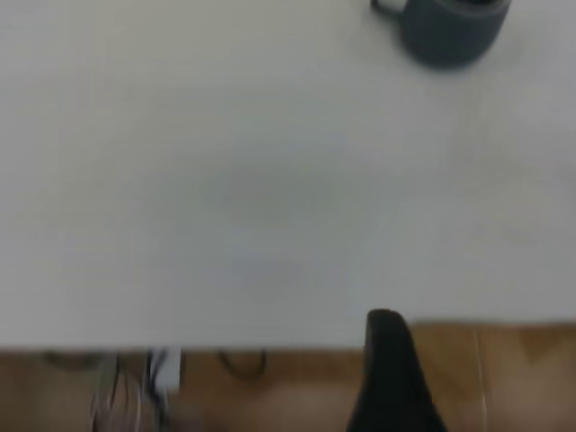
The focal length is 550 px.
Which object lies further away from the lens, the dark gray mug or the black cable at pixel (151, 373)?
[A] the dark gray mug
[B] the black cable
[B]
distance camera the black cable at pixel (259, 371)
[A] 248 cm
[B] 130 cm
[B]
